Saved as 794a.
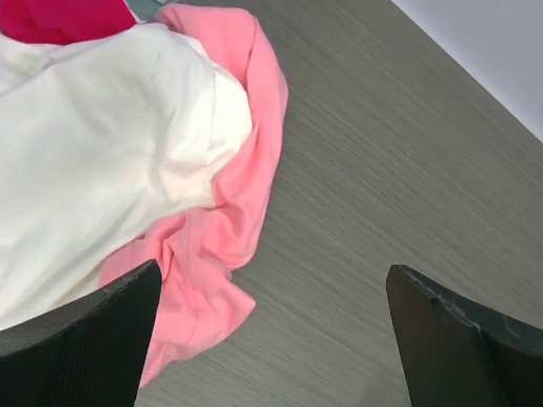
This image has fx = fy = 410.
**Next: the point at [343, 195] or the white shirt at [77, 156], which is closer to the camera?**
The white shirt at [77, 156]

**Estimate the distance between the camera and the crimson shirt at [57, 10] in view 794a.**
Approximately 34.8 cm

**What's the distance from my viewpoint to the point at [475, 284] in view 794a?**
Approximately 56.4 cm

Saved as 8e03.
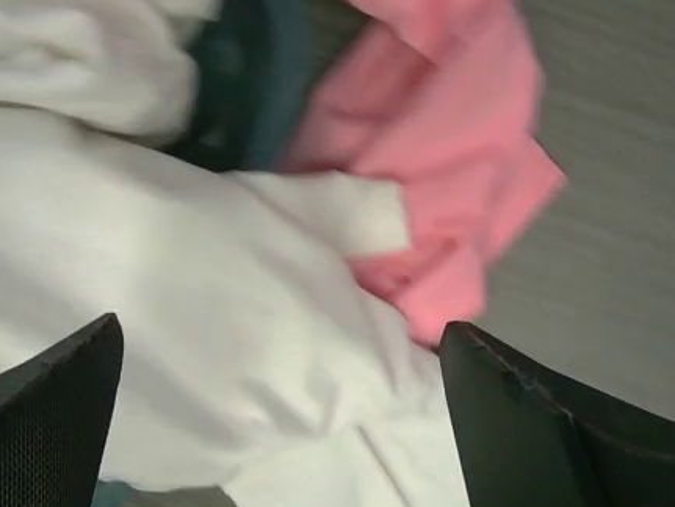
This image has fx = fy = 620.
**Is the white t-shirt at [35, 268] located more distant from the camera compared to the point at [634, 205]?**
Nope

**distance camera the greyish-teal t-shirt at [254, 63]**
Approximately 31.7 cm

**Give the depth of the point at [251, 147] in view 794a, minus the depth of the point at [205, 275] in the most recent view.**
8.0 cm

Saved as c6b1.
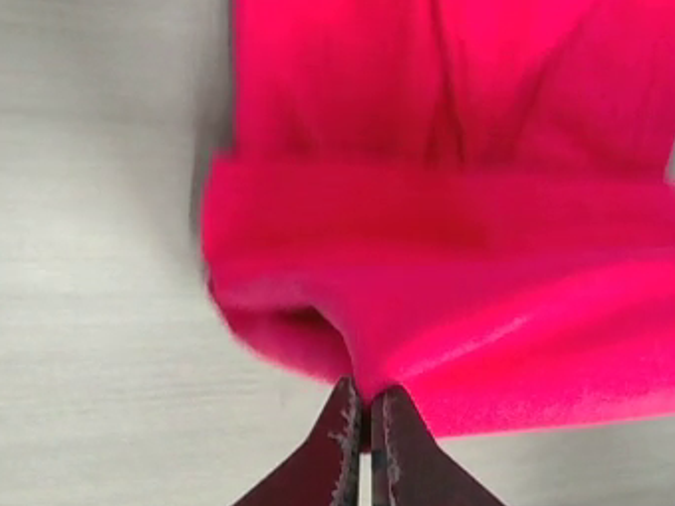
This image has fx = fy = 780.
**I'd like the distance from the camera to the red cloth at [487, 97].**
Approximately 31.5 cm

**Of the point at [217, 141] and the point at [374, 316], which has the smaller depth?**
The point at [374, 316]

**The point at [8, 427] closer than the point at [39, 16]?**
Nope

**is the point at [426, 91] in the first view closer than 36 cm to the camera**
Nope

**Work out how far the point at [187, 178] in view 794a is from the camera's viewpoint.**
Approximately 36.2 cm

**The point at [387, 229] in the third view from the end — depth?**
Approximately 53.4 cm

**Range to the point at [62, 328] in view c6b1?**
Approximately 29.0 cm

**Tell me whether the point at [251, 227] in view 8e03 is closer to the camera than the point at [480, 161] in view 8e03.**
Yep

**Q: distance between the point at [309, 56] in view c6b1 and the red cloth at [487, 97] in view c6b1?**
Approximately 7.8 cm

